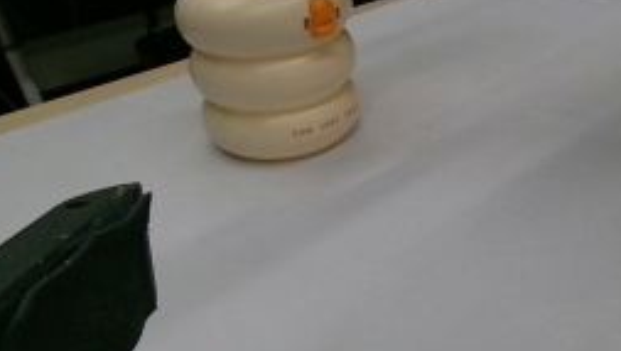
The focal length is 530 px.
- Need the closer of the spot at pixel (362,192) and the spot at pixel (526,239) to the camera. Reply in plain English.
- The spot at pixel (526,239) sits closer.
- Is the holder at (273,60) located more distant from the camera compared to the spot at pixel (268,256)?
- yes
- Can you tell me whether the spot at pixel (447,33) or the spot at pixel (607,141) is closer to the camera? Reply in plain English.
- The spot at pixel (607,141) is closer.
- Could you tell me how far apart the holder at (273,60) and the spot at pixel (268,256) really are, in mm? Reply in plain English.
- About 111 millimetres, straight-line.
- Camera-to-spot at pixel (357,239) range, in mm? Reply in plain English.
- Estimated at 263 millimetres.
